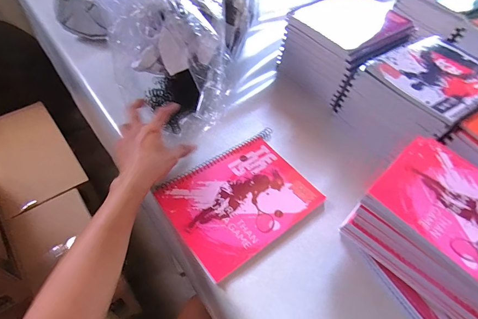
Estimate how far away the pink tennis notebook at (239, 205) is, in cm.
44.6
